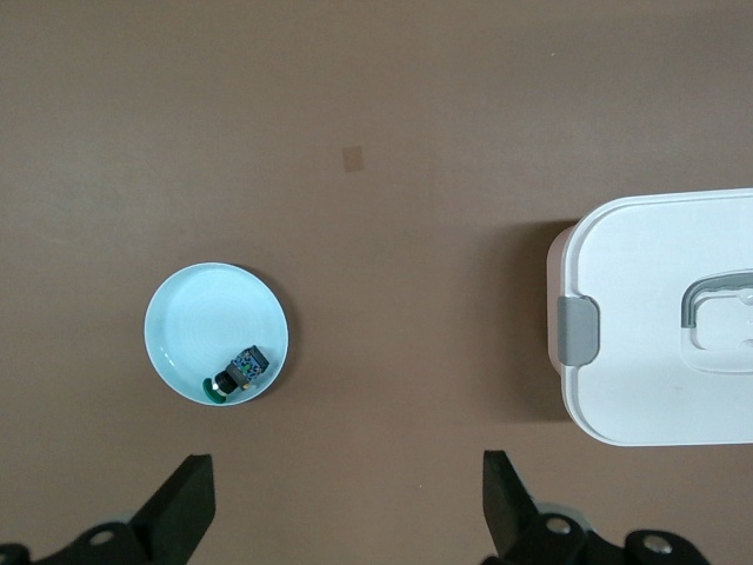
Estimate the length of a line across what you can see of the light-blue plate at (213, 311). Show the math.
True size ≈ 18.4 cm
Edges: (145, 334), (287, 334)
Size in pixels = 287 - 145 = 142 px
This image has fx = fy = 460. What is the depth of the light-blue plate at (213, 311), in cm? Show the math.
Depth = focal length * true size / size in pixels = 460 * 18.4 / 142 = 59.6 cm
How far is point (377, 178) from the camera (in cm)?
55.6
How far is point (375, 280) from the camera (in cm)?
57.2
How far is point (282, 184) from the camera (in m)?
0.56
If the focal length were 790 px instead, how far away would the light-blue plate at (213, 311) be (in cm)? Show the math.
Depth = focal length * true size / size in pixels = 790 * 18.4 / 142 = 102.4 cm
